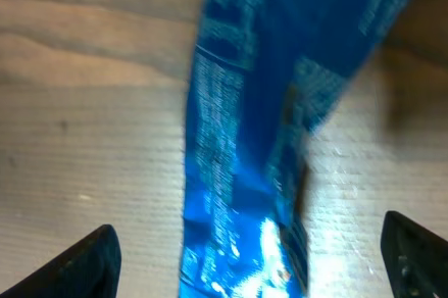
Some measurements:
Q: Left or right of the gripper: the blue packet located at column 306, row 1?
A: right
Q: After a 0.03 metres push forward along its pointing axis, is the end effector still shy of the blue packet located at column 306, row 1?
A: no
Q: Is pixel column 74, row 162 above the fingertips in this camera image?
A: yes
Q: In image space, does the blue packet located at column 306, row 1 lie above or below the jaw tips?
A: above
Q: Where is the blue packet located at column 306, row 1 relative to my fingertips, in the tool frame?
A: right by 0.016 metres, up by 0.065 metres, forward by 0.015 metres
